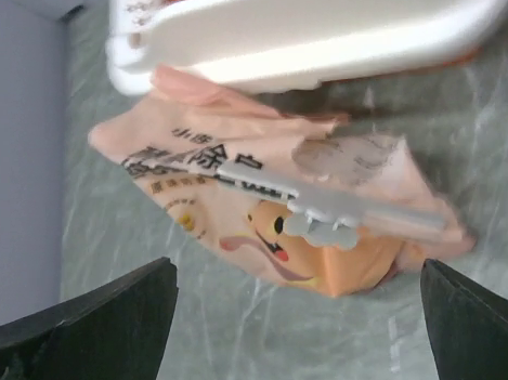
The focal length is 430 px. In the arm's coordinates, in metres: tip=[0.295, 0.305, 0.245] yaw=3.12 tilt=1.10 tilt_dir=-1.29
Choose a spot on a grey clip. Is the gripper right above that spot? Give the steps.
Grey clip: pixel (337, 212)
Going straight down, the gripper lands at: (455, 272)
Gap right in the image ≈ -0.032 m
Gap up in the image ≈ 0.033 m
Image right, in the arm's axes = (cos(yaw), sin(yaw)) = (cos(3.12), sin(3.12)) = (-1.000, 0.022)
Image up, in the arm's axes = (-sin(yaw), cos(yaw)) = (-0.022, -1.000)
Move = gap right × image right + gap up × image up = -0.032 × (-1.000, 0.022) + 0.033 × (-0.022, -1.000) = (0.031, -0.034) m
Target = tip + move = (0.295, 0.305) + (0.031, -0.034) = (0.326, 0.271) m
Distance to move = √(0.031² + (-0.034)²) = 0.046 m
Lined up (within 0.02 m)? 0.046 ≥ 0.02, so no
